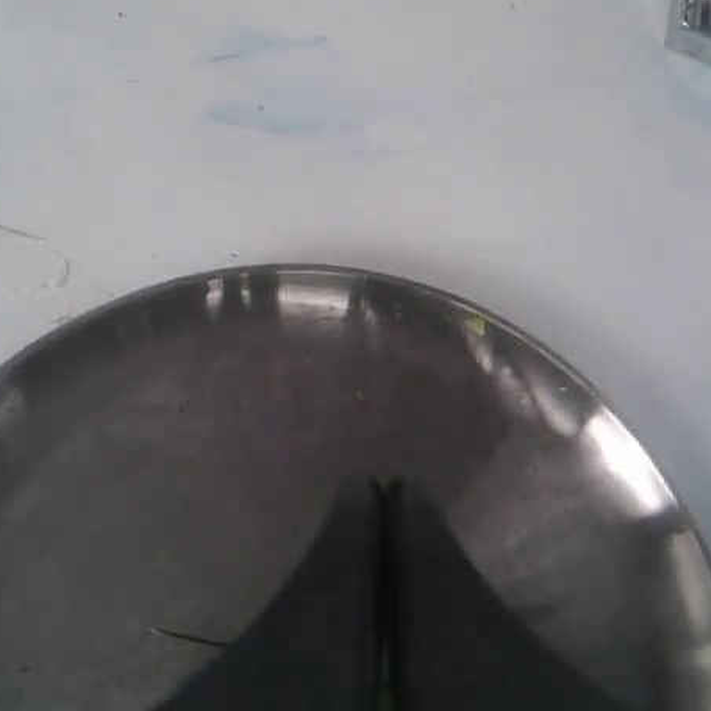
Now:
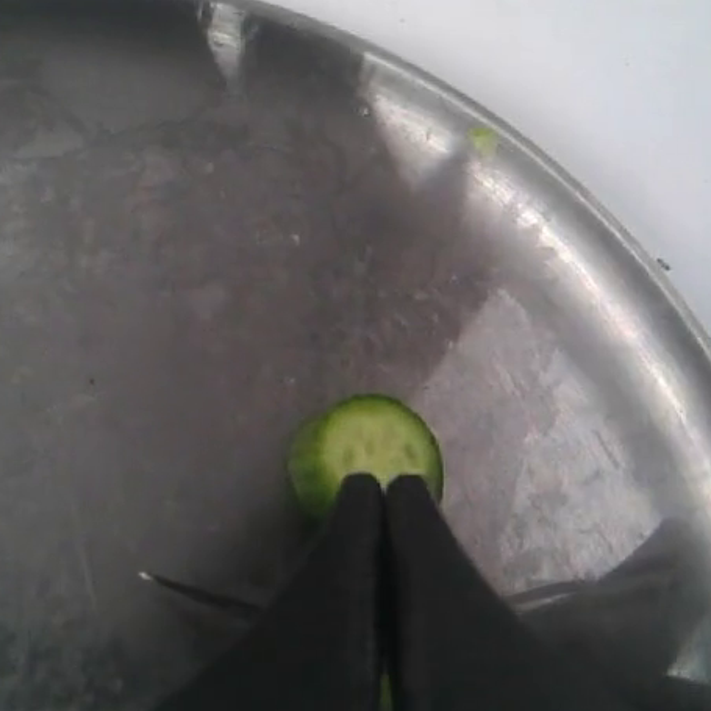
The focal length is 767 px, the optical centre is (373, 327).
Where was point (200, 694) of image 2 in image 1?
on the gripper
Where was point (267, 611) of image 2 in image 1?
on the gripper
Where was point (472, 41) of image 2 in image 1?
[440, 256]
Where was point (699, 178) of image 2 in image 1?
[626, 309]
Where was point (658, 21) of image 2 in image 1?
[584, 194]
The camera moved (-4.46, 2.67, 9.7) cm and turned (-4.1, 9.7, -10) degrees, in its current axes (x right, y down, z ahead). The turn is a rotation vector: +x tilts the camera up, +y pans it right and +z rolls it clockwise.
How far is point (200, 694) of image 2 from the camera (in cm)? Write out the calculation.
In image 1: it moves with the camera, so can't triangulate
Depth by eye ≈ 6.5 cm
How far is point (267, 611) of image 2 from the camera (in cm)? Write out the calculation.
In image 1: it moves with the camera, so can't triangulate
Depth by eye ≈ 8.0 cm
